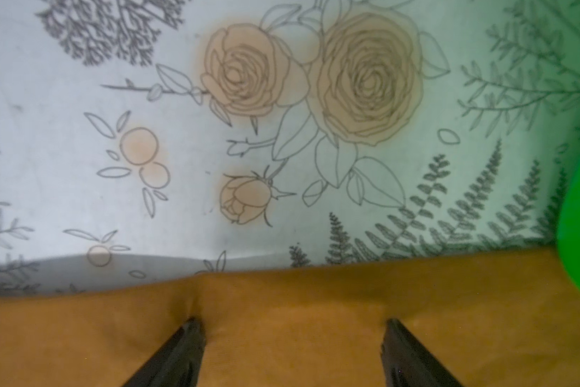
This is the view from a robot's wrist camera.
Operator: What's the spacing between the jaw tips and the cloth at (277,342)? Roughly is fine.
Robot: Around 7mm
